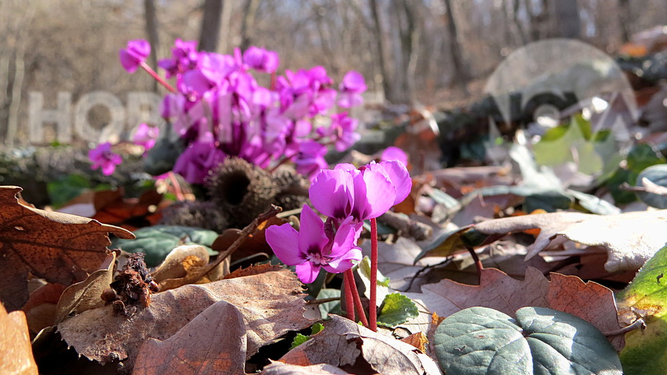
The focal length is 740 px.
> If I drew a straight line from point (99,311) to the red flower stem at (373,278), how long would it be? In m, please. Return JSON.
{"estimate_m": 0.10}
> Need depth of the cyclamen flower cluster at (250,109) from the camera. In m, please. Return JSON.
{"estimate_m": 0.42}
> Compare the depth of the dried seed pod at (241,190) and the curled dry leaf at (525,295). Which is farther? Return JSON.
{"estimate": "dried seed pod"}
